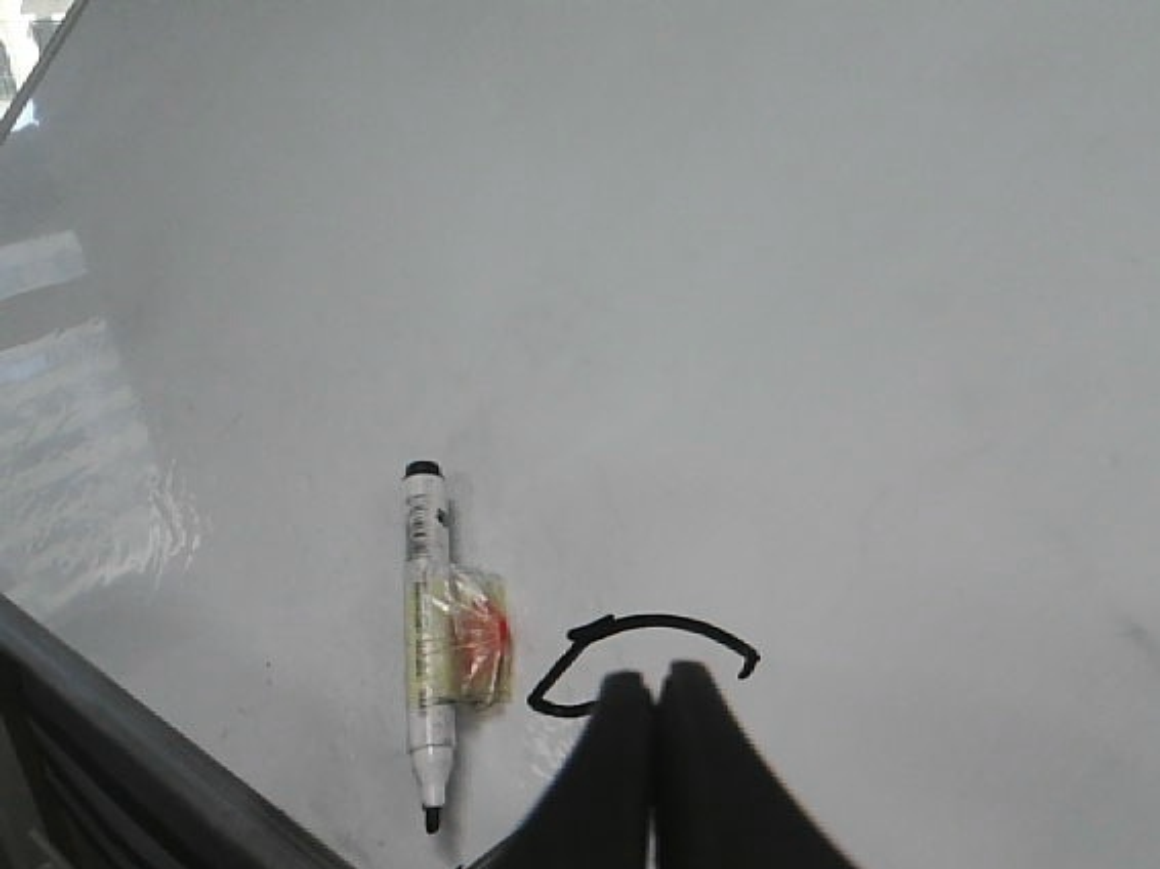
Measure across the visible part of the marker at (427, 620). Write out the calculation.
Real span ≈ 12.8 cm
Edges: (423, 461), (434, 830)
Span in pixels = √((434 − 423)² + (830 − 461)²) = 369 px
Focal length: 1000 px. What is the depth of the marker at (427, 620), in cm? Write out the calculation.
Depth = focal length × real span ÷ span in pixels = 1000 × 12.8 ÷ 369 = 34.7 cm
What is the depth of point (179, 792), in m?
0.40
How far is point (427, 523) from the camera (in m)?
0.36
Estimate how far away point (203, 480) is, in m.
0.47
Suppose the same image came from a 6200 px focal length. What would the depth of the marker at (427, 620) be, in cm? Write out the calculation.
Depth = focal length × real span ÷ span in pixels = 6200 × 12.8 ÷ 369 = 215.1 cm
